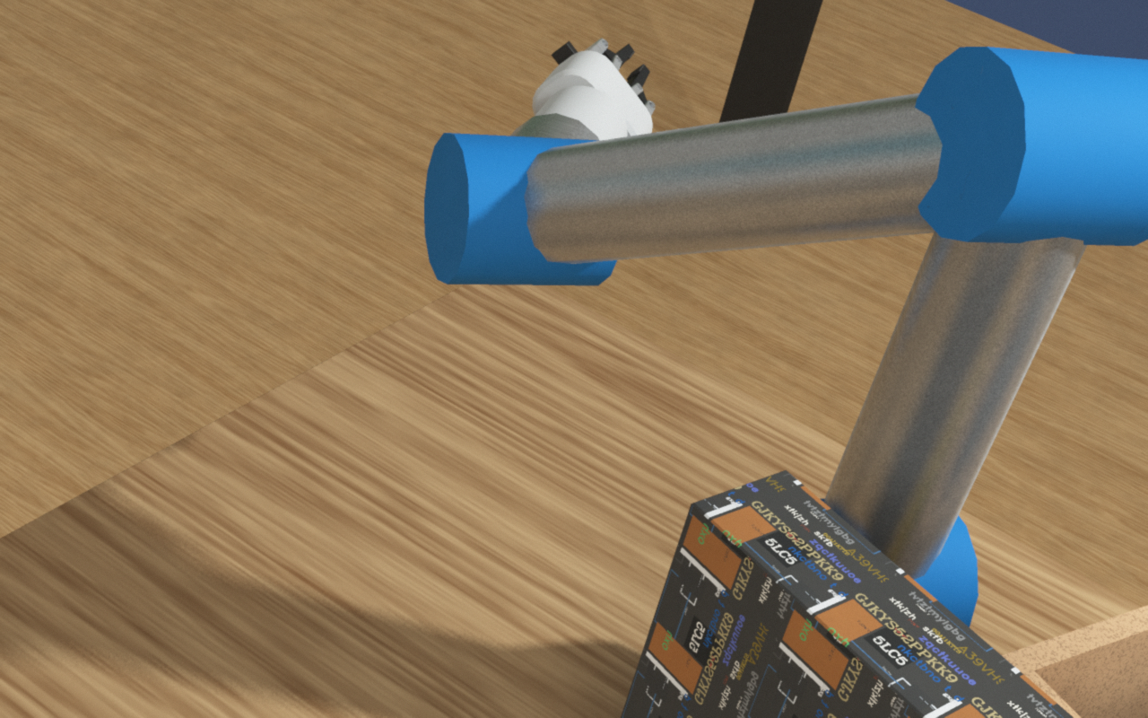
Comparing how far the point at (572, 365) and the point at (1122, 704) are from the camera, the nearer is the point at (1122, 704).
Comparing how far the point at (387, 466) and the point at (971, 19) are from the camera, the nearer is the point at (387, 466).
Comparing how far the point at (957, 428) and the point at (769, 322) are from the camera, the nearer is the point at (957, 428).
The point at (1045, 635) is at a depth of 1056 millimeters.
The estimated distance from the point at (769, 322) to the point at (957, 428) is 2422 millimeters.
